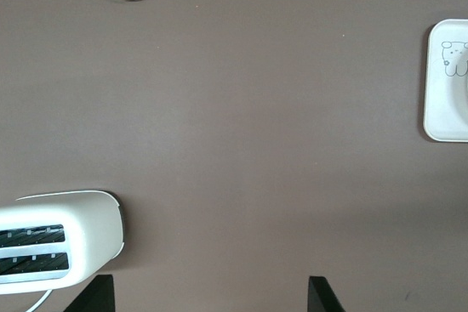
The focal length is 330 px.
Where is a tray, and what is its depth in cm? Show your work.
Position in the image: (451, 120)
Edges: (462, 19), (462, 141)
Size in the image = 141 - 19 = 122 px
Actual size ≈ 22.3 cm
Depth = focal length · actual size / size in the image = 330 · 22.3 / 122 = 60.3 cm
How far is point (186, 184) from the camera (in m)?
0.63
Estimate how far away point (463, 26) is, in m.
0.60
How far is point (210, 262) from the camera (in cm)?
63.8
